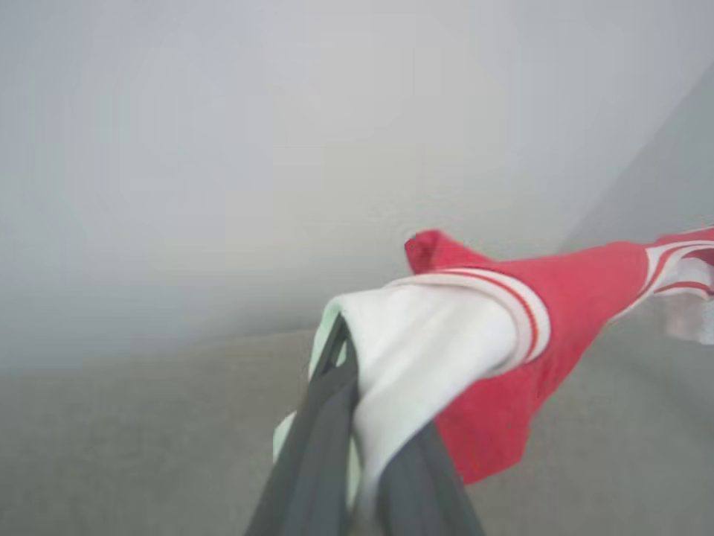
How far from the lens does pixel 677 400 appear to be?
1.384ft

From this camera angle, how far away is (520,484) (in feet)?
0.95

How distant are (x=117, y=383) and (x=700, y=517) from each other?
514mm

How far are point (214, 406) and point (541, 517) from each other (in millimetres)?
263

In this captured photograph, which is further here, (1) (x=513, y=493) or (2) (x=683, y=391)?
(2) (x=683, y=391)

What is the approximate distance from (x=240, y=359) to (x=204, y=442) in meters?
0.07

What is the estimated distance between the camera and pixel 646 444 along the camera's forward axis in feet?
1.17

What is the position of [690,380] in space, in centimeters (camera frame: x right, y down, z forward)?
(44.4, 15.0, 46.3)

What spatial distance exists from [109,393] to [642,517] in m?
0.44

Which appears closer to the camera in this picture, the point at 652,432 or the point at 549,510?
the point at 549,510

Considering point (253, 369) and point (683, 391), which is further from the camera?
point (683, 391)

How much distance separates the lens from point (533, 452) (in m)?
0.32

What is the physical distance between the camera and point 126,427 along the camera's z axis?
246mm

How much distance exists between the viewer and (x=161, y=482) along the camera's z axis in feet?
0.75

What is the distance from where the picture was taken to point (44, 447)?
0.23m

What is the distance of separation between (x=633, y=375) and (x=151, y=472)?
19.96 inches

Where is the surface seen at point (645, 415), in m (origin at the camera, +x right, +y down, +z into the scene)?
(0.316, 0.163, 0.387)

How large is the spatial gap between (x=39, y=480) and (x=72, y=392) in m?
0.06

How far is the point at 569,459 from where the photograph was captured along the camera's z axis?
0.32m

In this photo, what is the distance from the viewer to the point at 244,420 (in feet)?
0.89

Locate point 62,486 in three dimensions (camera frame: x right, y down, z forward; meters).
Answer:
(-0.174, 0.129, 0.214)
